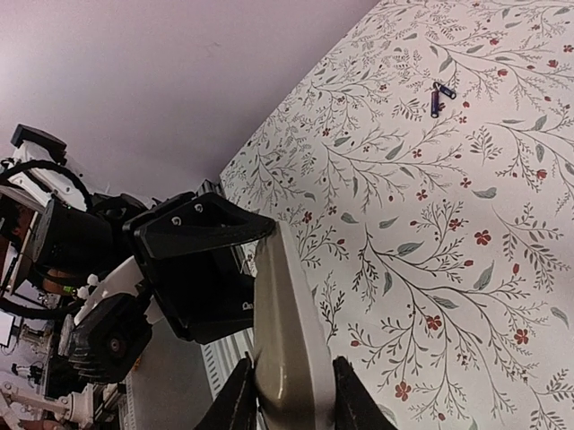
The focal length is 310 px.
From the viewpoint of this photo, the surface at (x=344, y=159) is 45.3 centimetres away.
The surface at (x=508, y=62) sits 30.2 centimetres from the camera.
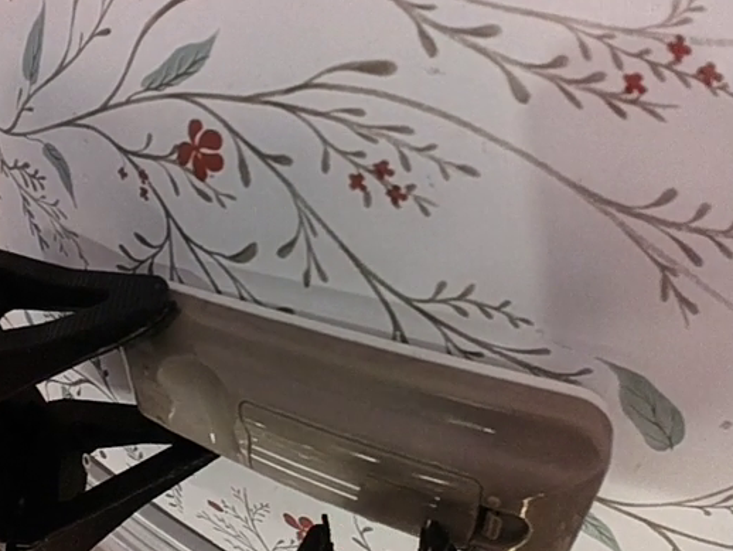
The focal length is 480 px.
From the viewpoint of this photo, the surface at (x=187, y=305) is 11.6 centimetres away.
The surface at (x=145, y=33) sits 10.3 centimetres from the camera.
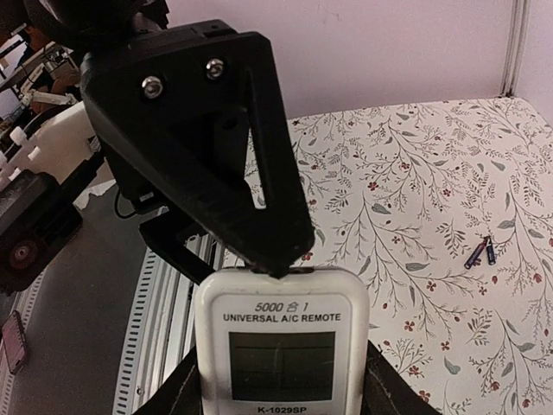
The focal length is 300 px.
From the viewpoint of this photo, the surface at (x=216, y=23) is 10.2 centimetres away.
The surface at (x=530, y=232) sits 33.7 centimetres from the camera.
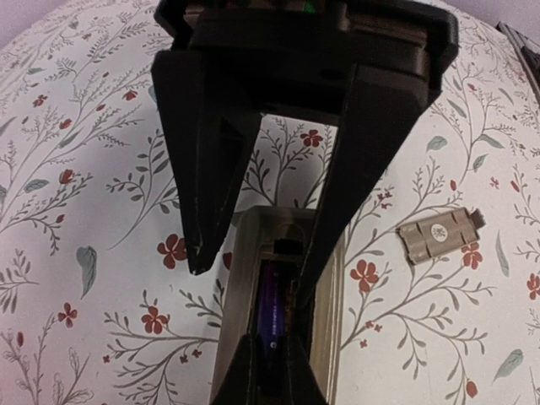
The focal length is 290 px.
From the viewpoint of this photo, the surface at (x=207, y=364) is 11.1 centimetres away.
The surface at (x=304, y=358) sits 7.5 centimetres from the camera.
